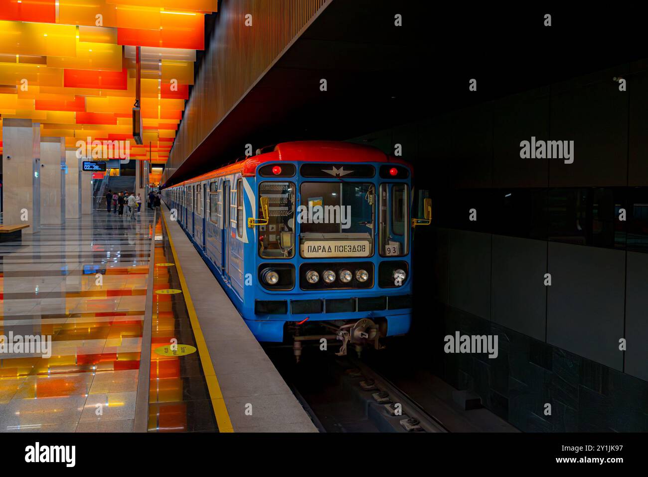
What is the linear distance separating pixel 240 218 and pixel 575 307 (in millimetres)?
4472

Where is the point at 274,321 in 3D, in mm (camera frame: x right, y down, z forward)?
(-657, 1094, 7746)

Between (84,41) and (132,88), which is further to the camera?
(132,88)

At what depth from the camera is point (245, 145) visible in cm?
1683

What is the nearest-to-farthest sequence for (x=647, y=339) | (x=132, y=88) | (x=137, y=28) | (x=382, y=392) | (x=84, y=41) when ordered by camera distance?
(x=647, y=339) < (x=382, y=392) < (x=137, y=28) < (x=84, y=41) < (x=132, y=88)

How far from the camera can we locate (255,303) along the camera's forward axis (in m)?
7.78

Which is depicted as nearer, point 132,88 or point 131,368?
point 131,368

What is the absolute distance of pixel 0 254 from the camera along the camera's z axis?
1714cm

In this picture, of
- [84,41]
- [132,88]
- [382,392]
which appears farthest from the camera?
[132,88]

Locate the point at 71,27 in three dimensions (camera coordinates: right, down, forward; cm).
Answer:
(-579, -483, 1340)

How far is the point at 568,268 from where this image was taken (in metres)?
7.05

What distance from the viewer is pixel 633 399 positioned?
5.94m

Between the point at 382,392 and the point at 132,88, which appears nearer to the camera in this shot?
the point at 382,392

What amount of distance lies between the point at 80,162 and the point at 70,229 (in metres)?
13.7

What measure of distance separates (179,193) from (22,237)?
9973 millimetres

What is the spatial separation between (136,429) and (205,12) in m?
9.08

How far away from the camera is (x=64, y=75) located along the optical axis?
52.8ft

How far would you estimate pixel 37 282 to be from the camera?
480 inches

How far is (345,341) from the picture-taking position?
7734mm

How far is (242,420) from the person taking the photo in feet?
15.6

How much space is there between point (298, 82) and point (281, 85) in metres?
0.35

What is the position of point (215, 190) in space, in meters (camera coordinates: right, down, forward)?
(-2.18, -0.96, 11.77)

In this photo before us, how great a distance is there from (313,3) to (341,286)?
3936mm
